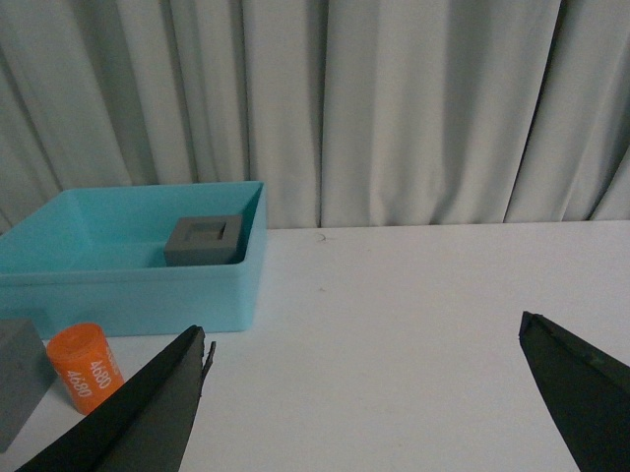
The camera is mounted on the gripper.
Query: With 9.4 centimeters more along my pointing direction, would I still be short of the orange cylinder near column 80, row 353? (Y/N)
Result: Y
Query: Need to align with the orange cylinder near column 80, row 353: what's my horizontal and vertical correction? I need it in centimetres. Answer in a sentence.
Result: Jog 21.9 centimeters to the left and 19.2 centimeters down.
